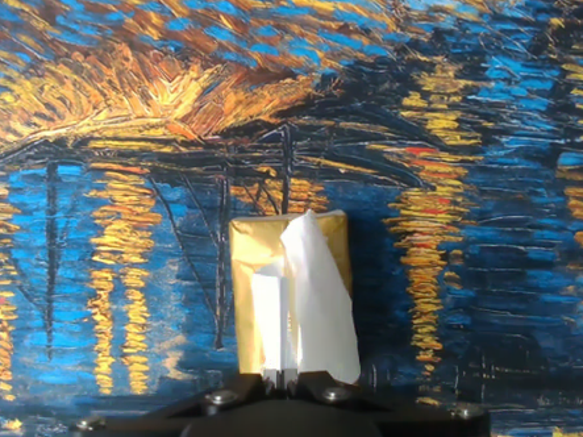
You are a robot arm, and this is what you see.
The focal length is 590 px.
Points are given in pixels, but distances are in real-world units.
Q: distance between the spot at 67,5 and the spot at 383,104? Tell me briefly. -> roughly 10.8 inches
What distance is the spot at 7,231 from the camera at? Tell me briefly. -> Looks like 19.9 inches.
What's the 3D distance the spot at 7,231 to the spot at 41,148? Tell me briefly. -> approx 3.0 inches
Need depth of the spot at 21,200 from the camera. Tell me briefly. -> Approximately 19.8 inches.
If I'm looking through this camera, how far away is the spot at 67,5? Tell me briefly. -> It's 19.4 inches away.
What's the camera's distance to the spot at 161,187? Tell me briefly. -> Looks like 19.5 inches.
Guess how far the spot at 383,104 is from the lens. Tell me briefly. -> 19.0 inches or so.
